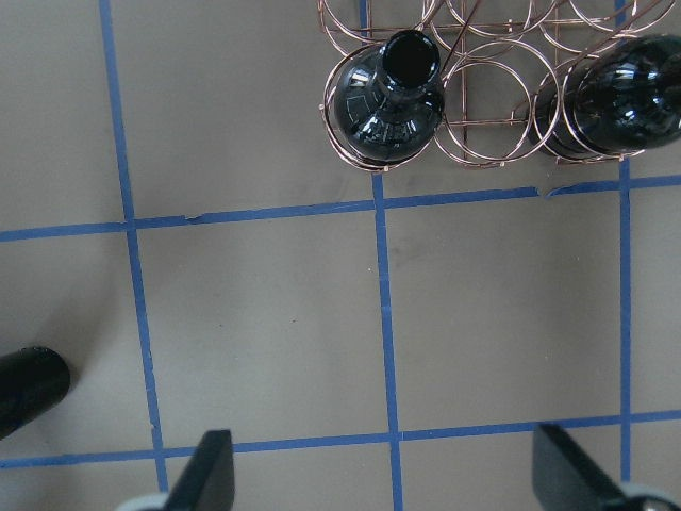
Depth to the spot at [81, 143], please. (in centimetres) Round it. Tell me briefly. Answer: The estimated depth of the spot at [81, 143] from the camera is 47 centimetres.
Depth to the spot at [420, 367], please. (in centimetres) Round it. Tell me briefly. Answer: The estimated depth of the spot at [420, 367] from the camera is 50 centimetres.
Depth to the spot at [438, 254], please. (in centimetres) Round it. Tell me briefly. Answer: The estimated depth of the spot at [438, 254] from the camera is 48 centimetres.
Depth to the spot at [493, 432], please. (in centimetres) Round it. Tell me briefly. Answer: The estimated depth of the spot at [493, 432] from the camera is 51 centimetres.
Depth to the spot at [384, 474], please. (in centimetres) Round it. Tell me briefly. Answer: The estimated depth of the spot at [384, 474] from the camera is 51 centimetres.
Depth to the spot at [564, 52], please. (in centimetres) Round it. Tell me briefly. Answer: The estimated depth of the spot at [564, 52] from the camera is 46 centimetres.
